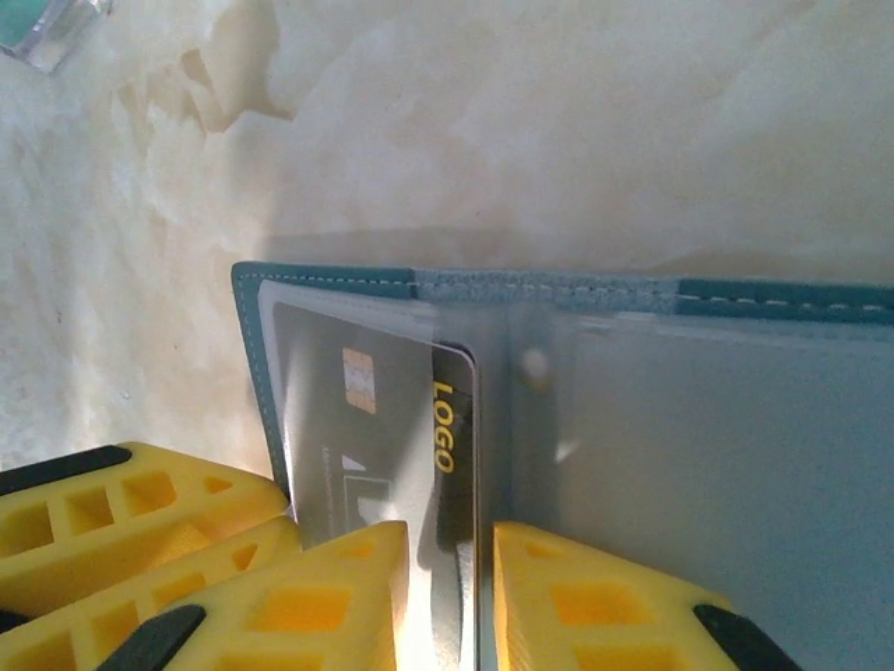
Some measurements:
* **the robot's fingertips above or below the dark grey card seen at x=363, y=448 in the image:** below
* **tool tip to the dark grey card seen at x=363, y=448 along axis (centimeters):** 1.3
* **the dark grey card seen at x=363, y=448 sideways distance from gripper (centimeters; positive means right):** -1.6
